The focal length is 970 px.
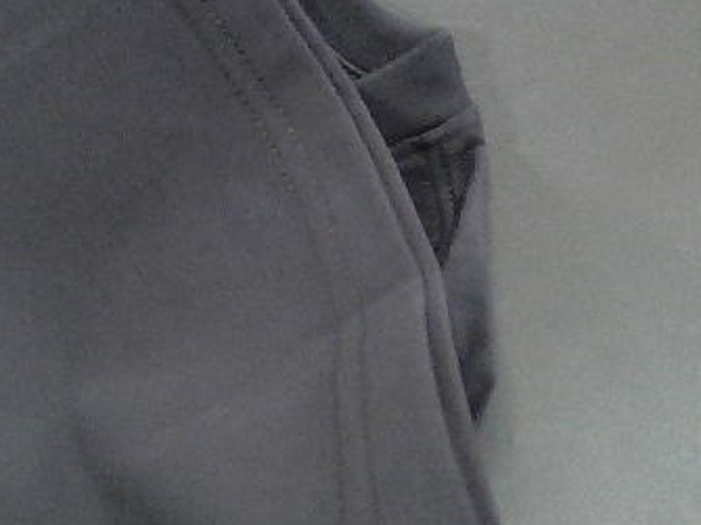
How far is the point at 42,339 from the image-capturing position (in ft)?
0.80

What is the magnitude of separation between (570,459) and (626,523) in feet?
0.07

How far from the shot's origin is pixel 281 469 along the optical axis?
0.739ft

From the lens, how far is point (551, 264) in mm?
236

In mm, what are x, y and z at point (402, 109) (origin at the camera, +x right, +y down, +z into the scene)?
(12, -37, 232)

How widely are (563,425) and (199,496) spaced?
0.295ft

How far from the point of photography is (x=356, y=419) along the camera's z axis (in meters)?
0.22

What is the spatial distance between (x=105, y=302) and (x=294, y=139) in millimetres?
63

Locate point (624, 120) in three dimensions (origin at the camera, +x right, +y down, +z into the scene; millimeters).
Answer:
(64, -33, 230)

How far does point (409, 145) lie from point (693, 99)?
2.60 inches

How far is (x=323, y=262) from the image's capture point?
0.23m

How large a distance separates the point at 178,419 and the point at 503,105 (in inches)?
4.27

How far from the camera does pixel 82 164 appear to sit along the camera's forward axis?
241mm

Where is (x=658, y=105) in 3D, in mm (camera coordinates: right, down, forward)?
(71, -37, 229)

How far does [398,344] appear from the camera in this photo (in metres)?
0.22

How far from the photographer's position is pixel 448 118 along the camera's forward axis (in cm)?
23.2

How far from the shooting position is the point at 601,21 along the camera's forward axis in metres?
0.23
